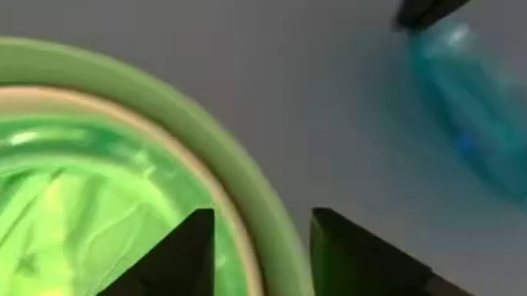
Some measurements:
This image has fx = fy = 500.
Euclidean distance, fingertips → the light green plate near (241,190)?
It measures 124mm.
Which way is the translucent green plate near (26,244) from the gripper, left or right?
Left!
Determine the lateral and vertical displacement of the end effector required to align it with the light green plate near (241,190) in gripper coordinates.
The in-plane displacement from the gripper axis to the light green plate near (241,190) amounts to 2mm right and 46mm down.
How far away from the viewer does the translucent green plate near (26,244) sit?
Estimated at 206mm.
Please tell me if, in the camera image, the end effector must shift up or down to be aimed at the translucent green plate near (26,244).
Head down to aim at the translucent green plate near (26,244).
